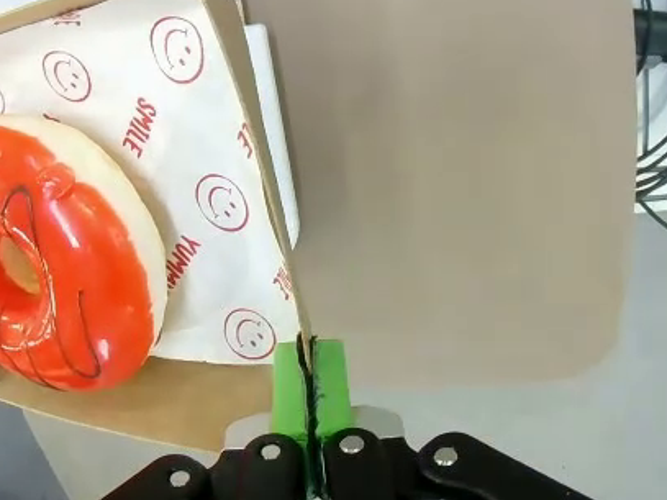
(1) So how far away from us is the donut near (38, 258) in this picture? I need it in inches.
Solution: Roughly 5.9 in
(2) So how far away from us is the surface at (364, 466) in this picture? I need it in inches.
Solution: Roughly 4.0 in
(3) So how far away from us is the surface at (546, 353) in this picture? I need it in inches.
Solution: Roughly 18.4 in
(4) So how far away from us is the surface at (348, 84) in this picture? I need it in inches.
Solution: Roughly 15.4 in
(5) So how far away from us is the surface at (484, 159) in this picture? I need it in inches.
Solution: Roughly 15.8 in
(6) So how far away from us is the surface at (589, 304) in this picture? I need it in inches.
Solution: Roughly 17.4 in
